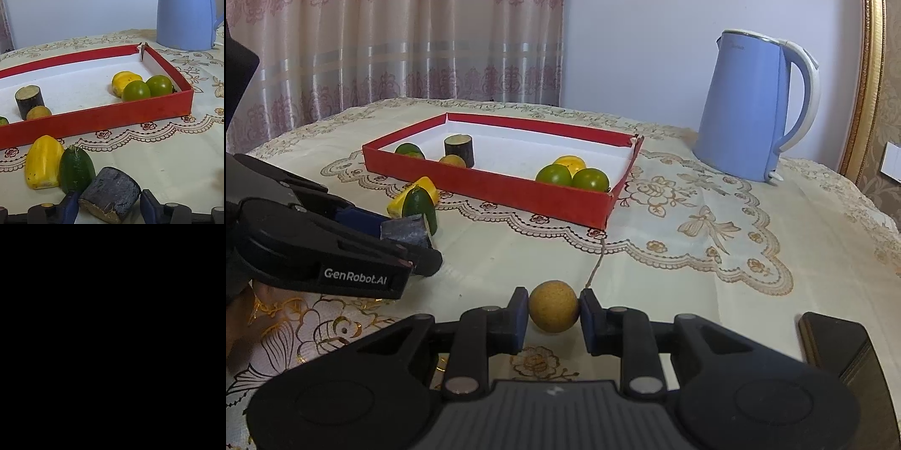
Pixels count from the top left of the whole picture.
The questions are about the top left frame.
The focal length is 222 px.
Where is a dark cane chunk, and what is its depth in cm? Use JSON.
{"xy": [110, 199], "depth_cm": 13.7}
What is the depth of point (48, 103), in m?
0.303
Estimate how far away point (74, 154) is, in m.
0.170
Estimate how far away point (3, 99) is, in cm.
32.9
